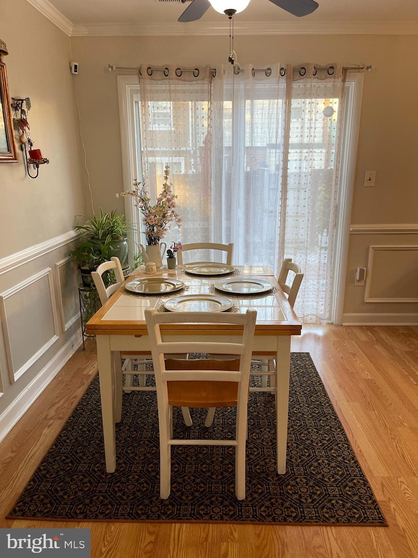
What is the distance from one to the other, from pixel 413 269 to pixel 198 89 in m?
2.60

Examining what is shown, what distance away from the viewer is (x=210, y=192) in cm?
360

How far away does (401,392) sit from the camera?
2.72 meters

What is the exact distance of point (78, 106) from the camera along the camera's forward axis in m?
3.49

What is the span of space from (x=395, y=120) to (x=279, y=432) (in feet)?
9.81

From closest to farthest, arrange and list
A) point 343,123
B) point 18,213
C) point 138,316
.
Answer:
point 138,316 < point 18,213 < point 343,123

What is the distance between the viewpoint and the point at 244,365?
1.61 metres

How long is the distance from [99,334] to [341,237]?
271cm

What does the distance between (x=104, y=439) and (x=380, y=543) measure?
1322 millimetres

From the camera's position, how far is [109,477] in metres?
1.94

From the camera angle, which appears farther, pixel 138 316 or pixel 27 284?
pixel 27 284

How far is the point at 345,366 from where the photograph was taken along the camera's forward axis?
312 cm

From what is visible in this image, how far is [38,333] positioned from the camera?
2781 millimetres

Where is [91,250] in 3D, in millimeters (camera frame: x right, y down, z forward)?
(-949, -226, 3215)

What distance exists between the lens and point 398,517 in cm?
172

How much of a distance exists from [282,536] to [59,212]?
2.64 m

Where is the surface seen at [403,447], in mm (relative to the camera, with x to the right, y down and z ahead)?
(1058, 914, 2174)

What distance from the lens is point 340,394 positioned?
2.72 meters

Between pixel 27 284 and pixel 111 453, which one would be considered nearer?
pixel 111 453

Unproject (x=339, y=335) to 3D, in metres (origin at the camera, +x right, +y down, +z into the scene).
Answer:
(1.21, 0.53, 3.69)

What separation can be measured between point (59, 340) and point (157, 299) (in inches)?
57.5

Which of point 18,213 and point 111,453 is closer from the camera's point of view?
point 111,453

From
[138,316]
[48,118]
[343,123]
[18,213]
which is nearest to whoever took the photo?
[138,316]
